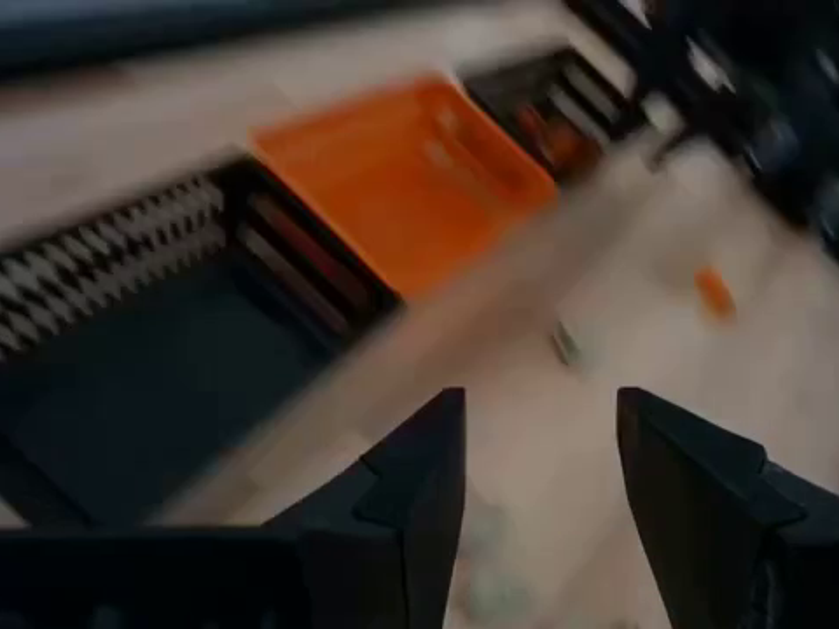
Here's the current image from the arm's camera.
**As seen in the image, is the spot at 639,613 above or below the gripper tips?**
below

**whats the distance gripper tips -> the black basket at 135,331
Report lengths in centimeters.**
23.4 cm

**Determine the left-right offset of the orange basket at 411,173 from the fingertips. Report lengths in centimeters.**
left by 7.4 cm

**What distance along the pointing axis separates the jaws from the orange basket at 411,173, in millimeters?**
306 mm

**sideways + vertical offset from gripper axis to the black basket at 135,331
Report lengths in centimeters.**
left by 18.0 cm / down by 3.8 cm

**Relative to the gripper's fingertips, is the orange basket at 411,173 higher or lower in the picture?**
higher

